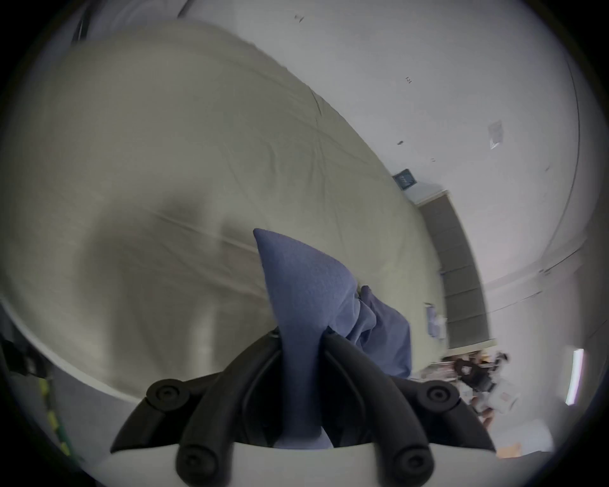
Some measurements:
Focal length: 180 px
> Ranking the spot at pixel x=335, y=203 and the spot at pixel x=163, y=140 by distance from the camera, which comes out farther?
spot at pixel x=335, y=203
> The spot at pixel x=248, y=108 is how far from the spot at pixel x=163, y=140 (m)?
0.221
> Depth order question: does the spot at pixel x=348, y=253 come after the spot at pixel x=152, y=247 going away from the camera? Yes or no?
yes
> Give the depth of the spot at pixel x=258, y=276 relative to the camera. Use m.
0.217
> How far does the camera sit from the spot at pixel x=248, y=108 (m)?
0.323
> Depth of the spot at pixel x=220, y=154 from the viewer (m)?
0.241
